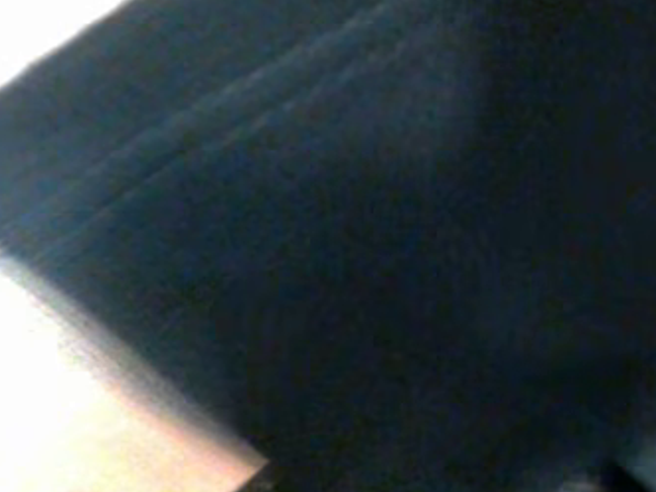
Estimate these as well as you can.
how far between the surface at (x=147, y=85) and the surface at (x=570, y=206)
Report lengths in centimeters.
My estimate is 5.5 centimeters.
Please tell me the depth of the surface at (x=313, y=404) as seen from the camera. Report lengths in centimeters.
The surface at (x=313, y=404) sits about 10.7 centimeters away.
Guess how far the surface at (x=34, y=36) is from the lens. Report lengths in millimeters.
The depth is 73 millimeters.
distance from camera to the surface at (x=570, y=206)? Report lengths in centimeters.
Somewhere near 8.5 centimeters.
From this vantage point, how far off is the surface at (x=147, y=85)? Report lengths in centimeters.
About 7.6 centimeters from the camera.
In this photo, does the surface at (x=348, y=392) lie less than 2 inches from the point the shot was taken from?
no
